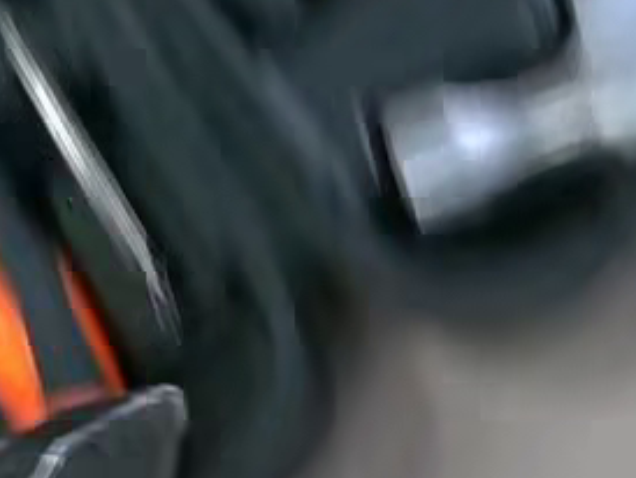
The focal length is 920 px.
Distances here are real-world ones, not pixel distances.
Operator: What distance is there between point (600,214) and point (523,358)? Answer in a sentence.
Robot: Measured point to point, point (600,214) and point (523,358) are 2.7 centimetres apart.
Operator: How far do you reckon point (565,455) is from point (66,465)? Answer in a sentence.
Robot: The actual distance between point (565,455) and point (66,465) is close to 8.8 centimetres.
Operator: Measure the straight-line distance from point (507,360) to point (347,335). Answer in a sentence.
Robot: As the crow flies, point (507,360) to point (347,335) is 2.8 centimetres.
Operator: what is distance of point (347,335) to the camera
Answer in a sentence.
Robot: From the viewpoint of this photo, point (347,335) is 15.6 centimetres away.
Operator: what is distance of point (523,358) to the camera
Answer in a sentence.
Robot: From the lens, point (523,358) is about 14.6 centimetres away.
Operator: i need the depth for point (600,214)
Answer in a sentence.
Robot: By my estimate, point (600,214) is 13.8 centimetres from the camera.
